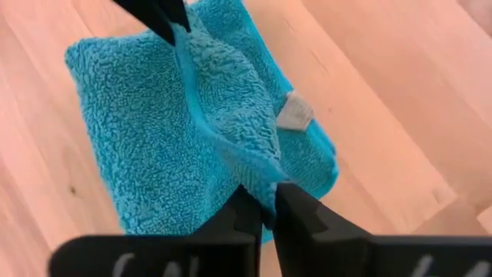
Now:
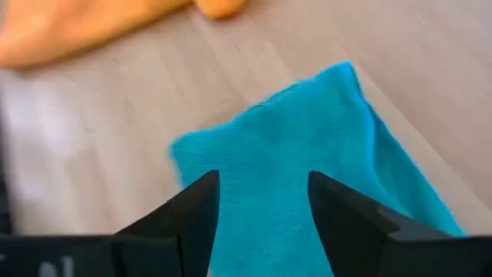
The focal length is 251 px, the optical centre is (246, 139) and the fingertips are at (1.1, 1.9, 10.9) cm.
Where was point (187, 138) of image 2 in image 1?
[85, 44]
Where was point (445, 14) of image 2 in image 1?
out of view
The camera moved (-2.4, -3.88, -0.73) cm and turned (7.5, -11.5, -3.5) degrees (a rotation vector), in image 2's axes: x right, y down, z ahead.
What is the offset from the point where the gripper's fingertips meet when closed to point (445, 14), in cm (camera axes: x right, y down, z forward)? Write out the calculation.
In image 1: out of view, so can't triangulate
Estimated depth: about 20.1 cm
Right of the camera: about 16.2 cm
Down from the camera: about -10.1 cm
From the fingertips = (right, down, depth) - fingertips = (16.2, -10.1, 20.1) - (1.1, 1.9, 10.9) = (15.1, -12.0, 9.2) cm
Between the fingers? no
